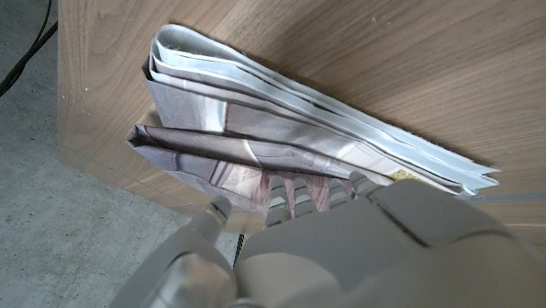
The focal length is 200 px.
Q1. the depth at the spot at (303, 41), in m? Return JSON.
A1. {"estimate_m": 0.172}

Q2. How far away does the spot at (63, 284) sit from the point where this was shot, in m? Return JSON.
A2. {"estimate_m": 0.738}

Q3. closer to camera: the spot at (43, 249) or the spot at (294, 53)? Return JSON.
A3. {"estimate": "spot at (294, 53)"}

Q4. Camera-to-spot at (440, 98) range, in m? Return JSON.
A4. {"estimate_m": 0.181}

Q5. Distance from camera to the spot at (202, 16): does it exceed 0.4 m? Return JSON.
A5. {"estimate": false}

Q6. Now find how far the spot at (303, 41) is from the spot at (202, 16). In m, please. Return JSON.
A6. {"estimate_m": 0.088}

Q7. How distant is the spot at (63, 284) from the spot at (347, 95), in m? Return JSON.
A7. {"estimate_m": 1.116}

Q8. Estimate how far from the lens the spot at (347, 95) is. In m, please. Return JSON.
A8. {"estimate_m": 0.202}

